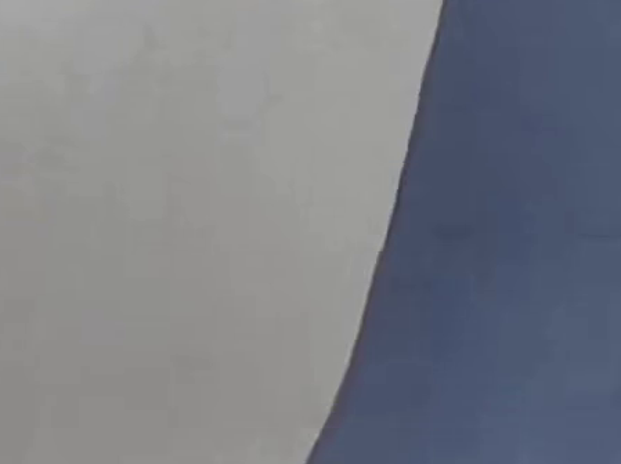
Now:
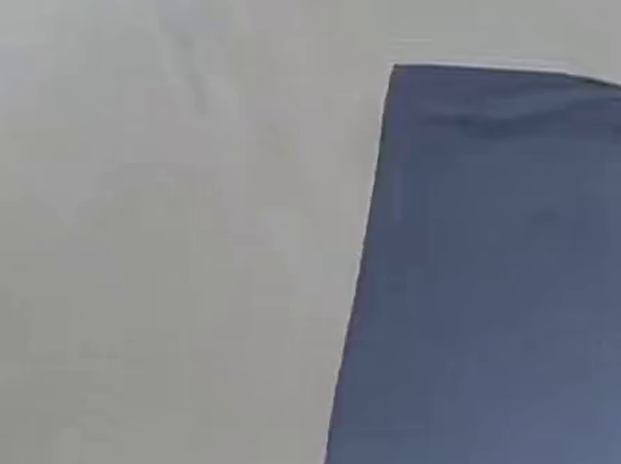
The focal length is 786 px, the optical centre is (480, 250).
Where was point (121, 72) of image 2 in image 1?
out of view
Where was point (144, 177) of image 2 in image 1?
[213, 7]
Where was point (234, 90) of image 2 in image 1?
out of view
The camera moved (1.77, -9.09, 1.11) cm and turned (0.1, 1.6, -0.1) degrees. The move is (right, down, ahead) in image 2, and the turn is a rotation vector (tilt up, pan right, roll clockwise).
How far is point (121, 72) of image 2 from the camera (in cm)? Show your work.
Match in image 1: out of view, so can't triangulate
Depth: about 45.2 cm
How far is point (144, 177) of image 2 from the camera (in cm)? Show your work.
Match in image 1: (213, 7)
Lens distortion: too large to triangulate
Depth: about 37.0 cm
